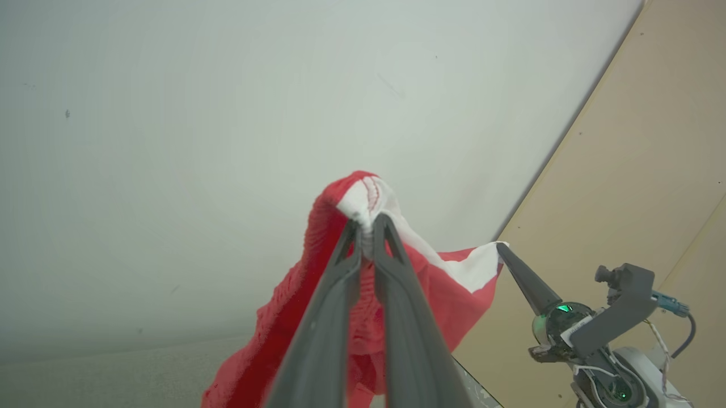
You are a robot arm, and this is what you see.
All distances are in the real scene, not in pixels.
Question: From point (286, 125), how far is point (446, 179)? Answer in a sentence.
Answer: The Euclidean distance from point (286, 125) to point (446, 179) measures 480 millimeters.

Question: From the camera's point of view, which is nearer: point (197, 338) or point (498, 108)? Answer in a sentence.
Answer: Of point (197, 338) and point (498, 108), the shallower in depth is point (197, 338).

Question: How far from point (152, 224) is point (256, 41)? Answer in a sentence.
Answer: The direct distance between point (256, 41) and point (152, 224) works out to 323 millimeters.

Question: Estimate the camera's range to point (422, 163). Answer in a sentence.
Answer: From the viewpoint of this photo, point (422, 163) is 748 millimeters away.

